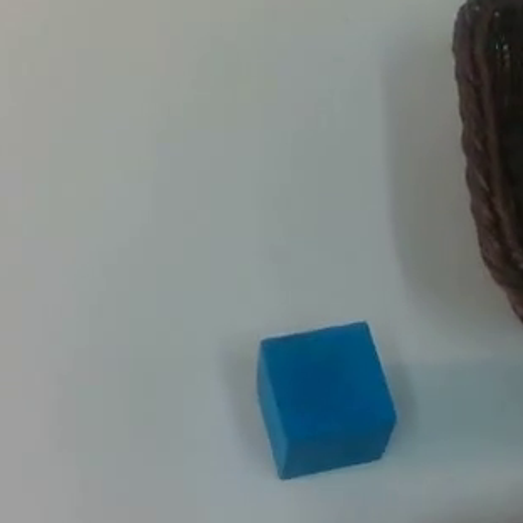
**For a two-finger grasp, how wide is the blue plain-faced cube at [323, 399]?
[a] 3.4 cm [b] 2.0 cm [c] 9.8 cm [d] 5.8 cm**
[d] 5.8 cm

